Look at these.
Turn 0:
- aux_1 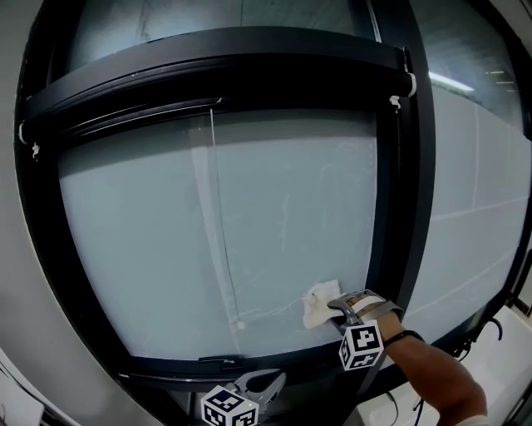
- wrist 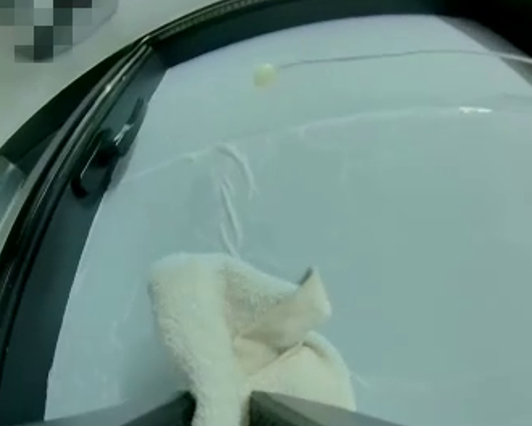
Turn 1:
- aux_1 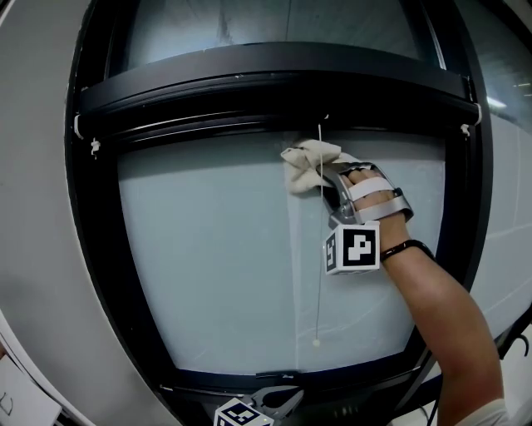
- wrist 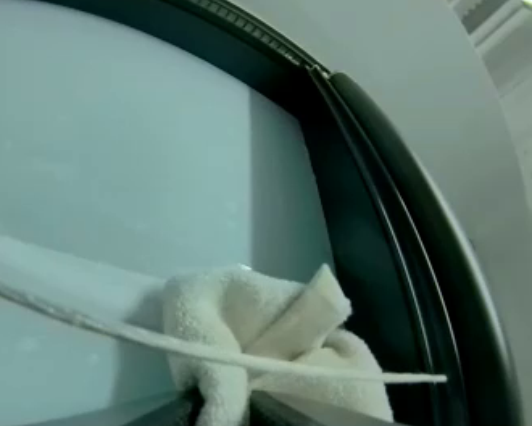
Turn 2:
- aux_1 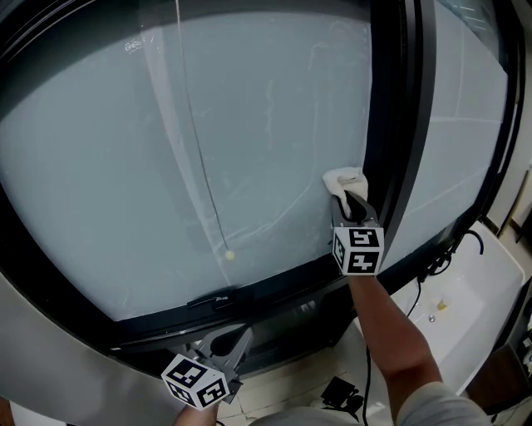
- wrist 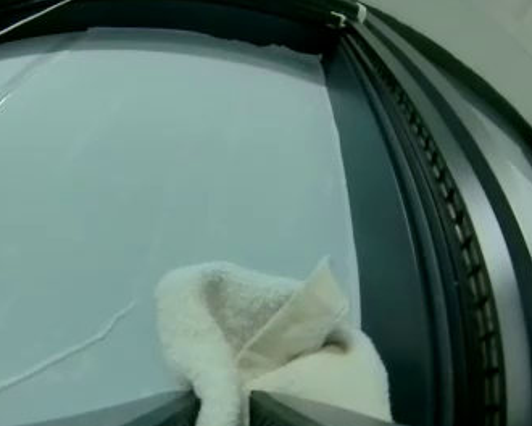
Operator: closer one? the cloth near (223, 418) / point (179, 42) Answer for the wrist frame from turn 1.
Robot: the cloth near (223, 418)
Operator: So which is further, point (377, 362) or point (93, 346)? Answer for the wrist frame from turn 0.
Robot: point (93, 346)
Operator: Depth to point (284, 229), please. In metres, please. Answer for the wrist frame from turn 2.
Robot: 0.177 metres
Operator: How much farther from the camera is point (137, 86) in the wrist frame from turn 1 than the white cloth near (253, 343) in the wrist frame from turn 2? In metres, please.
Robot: 0.118 metres
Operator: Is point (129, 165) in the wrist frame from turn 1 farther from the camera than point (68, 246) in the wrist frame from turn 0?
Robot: no
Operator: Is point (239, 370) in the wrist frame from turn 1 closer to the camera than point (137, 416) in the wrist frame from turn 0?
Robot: no
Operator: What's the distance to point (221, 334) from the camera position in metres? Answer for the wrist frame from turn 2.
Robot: 0.105 metres
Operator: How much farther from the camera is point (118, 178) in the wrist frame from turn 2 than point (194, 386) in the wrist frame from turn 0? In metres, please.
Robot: 0.083 metres
